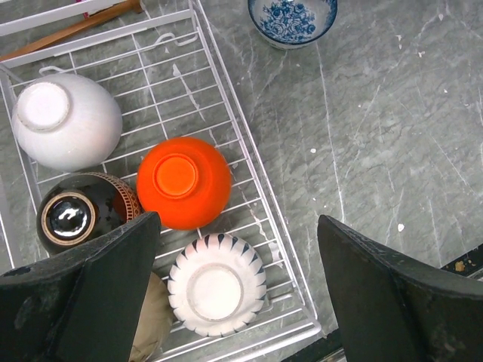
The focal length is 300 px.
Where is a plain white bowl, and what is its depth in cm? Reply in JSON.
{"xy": [66, 120], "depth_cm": 30.4}
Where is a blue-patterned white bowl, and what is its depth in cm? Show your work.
Position in the image: (216, 286)
Edges: (216, 234), (216, 335)
Size in pixels = 335 − 234 = 101 px
Real size ≈ 10.3 cm
Depth = focal length × real size ÷ size in pixels = 300 × 10.3 ÷ 101 = 30.6 cm
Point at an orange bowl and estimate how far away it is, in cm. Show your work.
Position in the image: (183, 173)
Edges: (136, 183), (230, 183)
Size in pixels = 230 − 136 = 94 px
Real size ≈ 10.4 cm
Depth = focal length × real size ÷ size in pixels = 300 × 10.4 ÷ 94 = 33.2 cm
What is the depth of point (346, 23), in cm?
44.8
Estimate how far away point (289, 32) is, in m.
0.43
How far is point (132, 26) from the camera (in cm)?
41.6
